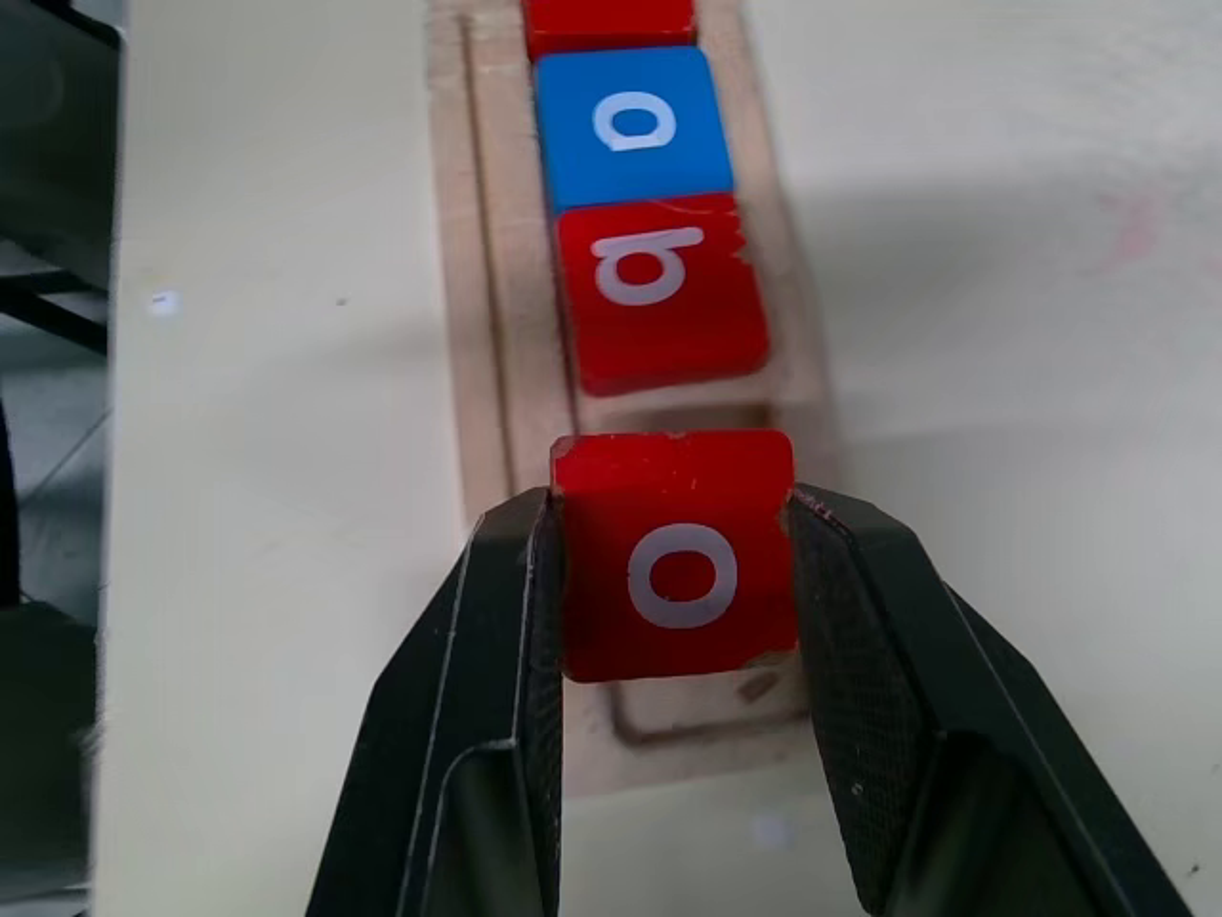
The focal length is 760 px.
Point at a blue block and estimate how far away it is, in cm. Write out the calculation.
Location: (631, 119)
Opposite edges: (542, 135), (718, 114)
Apparent size = √((718 − 542)² + (135 − 114)²) = 177 px
Actual size ≈ 3.2 cm
Depth = focal length × actual size / apparent size = 760 × 3.2 / 177 = 13.7 cm
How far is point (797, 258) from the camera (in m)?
0.150
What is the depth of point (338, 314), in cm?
14.5
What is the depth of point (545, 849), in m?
0.067
